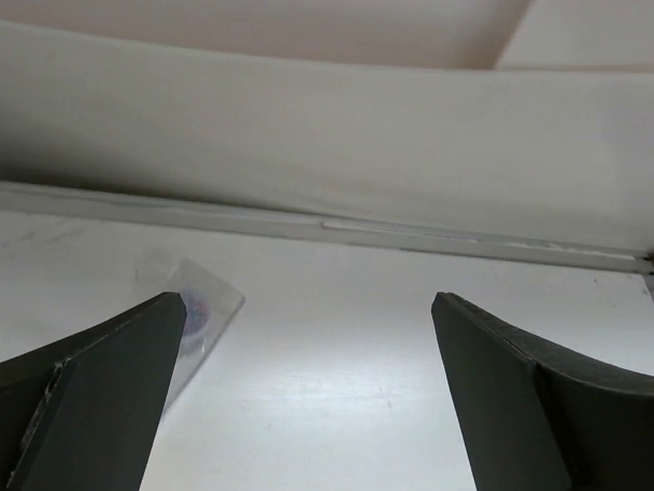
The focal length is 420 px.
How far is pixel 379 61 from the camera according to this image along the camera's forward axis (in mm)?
364

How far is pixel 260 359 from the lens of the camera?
0.477 m

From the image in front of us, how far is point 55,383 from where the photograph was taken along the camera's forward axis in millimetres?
79

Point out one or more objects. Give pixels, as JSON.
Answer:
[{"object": "clear bin", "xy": [215, 303]}]

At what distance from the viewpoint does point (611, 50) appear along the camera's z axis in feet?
1.152

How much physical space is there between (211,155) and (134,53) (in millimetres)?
144

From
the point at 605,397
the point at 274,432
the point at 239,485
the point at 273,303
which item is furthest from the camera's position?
the point at 273,303

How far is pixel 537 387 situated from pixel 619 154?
1.682 ft

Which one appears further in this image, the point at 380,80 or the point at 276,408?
the point at 276,408

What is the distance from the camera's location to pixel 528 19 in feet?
1.071

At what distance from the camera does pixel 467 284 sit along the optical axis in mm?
613

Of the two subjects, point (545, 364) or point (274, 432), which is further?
point (274, 432)

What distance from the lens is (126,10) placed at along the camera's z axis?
0.328 meters

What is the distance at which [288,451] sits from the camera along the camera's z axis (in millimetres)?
440

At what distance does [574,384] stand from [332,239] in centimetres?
52.1

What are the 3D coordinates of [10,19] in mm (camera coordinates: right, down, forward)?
(-255, -181, 338)

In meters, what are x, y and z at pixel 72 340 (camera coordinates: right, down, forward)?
(-0.060, 0.023, 0.098)

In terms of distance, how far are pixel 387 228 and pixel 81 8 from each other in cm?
43.9
